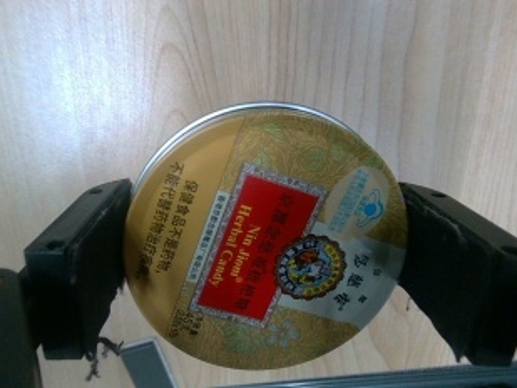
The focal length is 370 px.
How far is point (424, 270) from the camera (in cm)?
8.6
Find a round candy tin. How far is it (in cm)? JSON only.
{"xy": [266, 221], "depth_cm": 8.3}
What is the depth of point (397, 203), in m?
0.085
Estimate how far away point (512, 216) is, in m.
0.202
